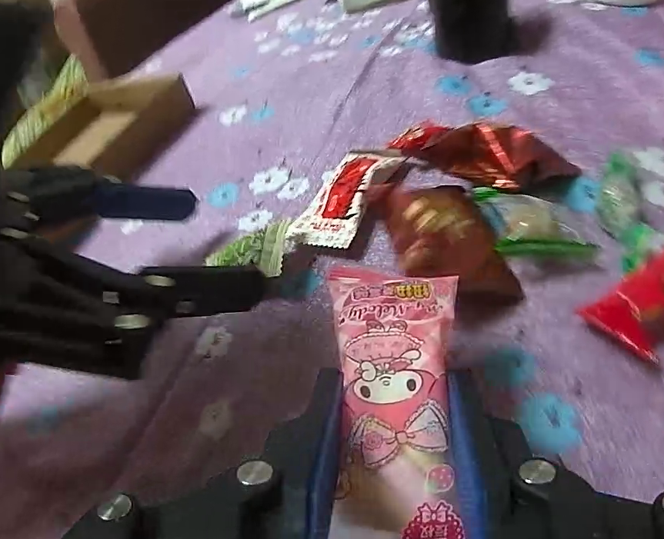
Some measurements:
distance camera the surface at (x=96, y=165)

33.1 cm.

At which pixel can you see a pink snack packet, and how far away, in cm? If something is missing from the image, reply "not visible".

(x=392, y=356), 11.9 cm

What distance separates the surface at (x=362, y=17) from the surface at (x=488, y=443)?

45.8 cm.

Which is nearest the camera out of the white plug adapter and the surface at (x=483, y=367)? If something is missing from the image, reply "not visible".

not visible

